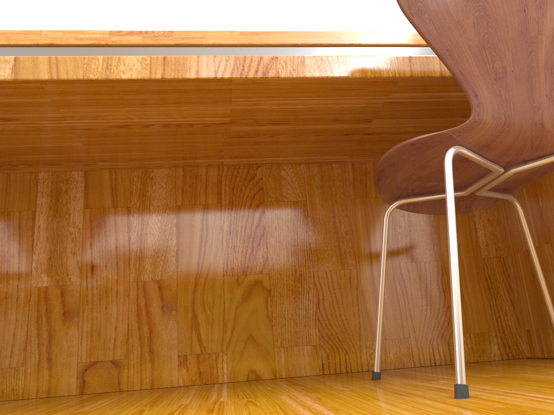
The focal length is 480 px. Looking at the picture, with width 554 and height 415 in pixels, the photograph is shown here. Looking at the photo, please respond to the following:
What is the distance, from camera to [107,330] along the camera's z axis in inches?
45.9

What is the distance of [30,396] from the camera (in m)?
1.11

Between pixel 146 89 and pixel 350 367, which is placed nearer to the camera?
pixel 146 89

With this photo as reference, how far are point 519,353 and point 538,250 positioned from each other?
0.92ft

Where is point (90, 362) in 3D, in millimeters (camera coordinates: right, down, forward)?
(-443, 369, 1141)

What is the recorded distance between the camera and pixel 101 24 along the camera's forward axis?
16.3ft

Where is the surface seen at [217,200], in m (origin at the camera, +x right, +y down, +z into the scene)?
(-0.16, -0.02, 1.29)

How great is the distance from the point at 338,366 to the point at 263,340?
0.65ft

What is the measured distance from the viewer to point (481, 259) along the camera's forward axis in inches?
51.8

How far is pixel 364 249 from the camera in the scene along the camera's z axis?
4.22ft

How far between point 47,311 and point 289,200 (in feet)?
2.18

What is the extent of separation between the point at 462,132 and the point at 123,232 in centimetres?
86

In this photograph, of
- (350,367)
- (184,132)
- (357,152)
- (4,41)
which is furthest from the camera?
(4,41)

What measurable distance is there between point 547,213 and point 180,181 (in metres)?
0.92

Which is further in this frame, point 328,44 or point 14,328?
point 328,44

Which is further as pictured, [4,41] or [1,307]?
[4,41]

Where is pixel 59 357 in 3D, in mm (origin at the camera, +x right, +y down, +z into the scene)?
(-516, 357, 1136)

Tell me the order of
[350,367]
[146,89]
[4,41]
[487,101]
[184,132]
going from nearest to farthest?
[487,101] < [146,89] < [184,132] < [350,367] < [4,41]

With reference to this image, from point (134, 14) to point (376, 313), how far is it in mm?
4493

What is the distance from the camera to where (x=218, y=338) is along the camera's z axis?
1185mm

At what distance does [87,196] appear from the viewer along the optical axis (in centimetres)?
125

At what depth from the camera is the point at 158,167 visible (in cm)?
128

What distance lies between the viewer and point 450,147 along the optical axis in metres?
0.77
